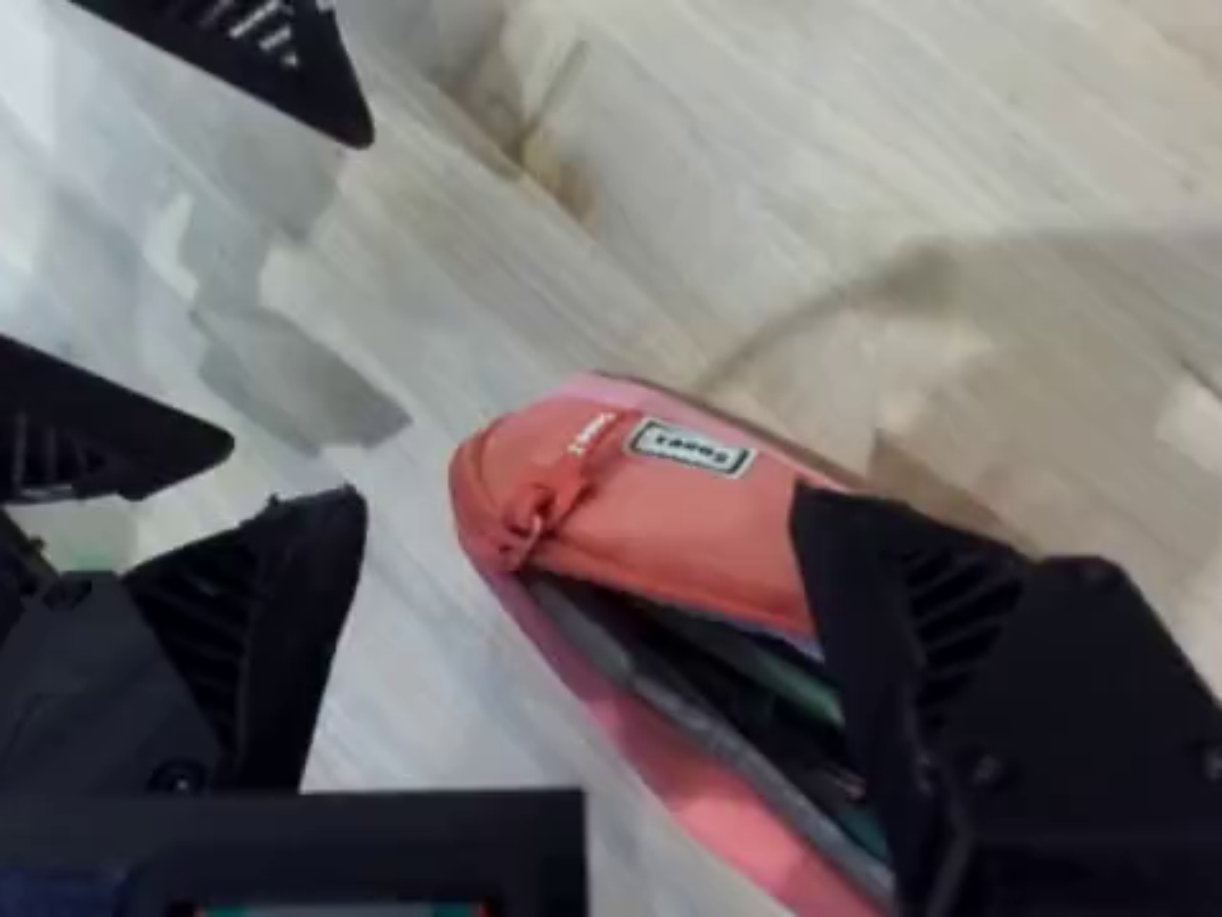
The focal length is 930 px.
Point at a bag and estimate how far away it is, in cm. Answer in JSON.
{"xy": [619, 487], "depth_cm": 24.9}
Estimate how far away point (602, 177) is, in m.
0.315
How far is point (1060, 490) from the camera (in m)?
0.276
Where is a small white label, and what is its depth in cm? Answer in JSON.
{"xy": [658, 441], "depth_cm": 27.1}
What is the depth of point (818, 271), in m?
0.293
